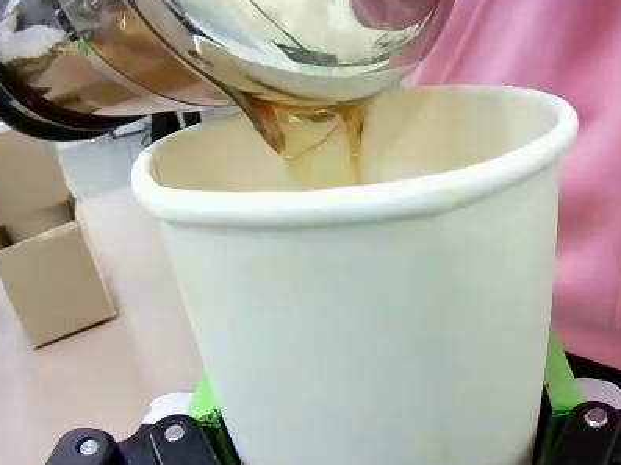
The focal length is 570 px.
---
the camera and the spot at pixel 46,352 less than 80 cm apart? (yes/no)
Yes.

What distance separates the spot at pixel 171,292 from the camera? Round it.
Somewhere near 50 cm.

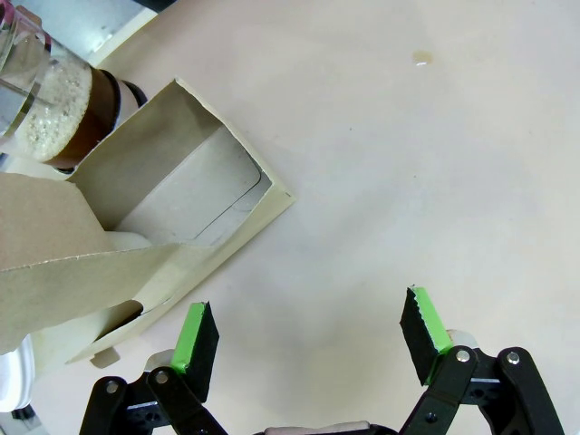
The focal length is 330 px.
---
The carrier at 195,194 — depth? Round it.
Roughly 25 cm from the viewpoint.

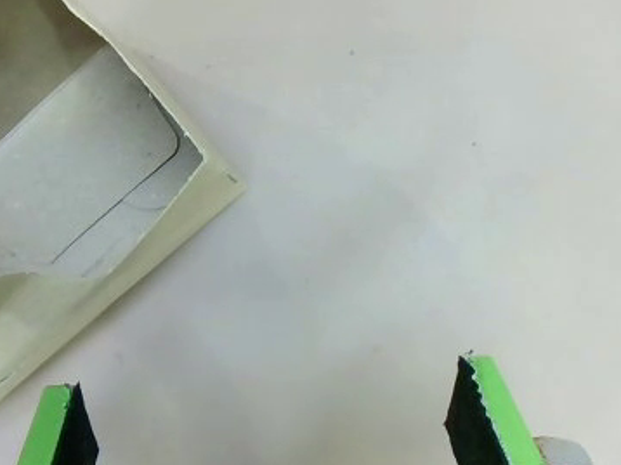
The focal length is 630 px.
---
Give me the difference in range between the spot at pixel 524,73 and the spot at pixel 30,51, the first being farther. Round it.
That's about 4 cm.

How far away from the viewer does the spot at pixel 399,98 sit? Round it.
Approximately 24 cm.

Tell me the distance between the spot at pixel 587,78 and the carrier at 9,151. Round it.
I get 24 cm.

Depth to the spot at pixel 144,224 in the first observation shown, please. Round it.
68 cm.

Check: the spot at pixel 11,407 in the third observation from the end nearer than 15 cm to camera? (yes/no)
No.

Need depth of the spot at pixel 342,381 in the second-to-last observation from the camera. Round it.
Close to 23 cm.

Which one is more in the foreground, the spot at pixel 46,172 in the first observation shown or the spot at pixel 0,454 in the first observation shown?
I'd say the spot at pixel 0,454 in the first observation shown.

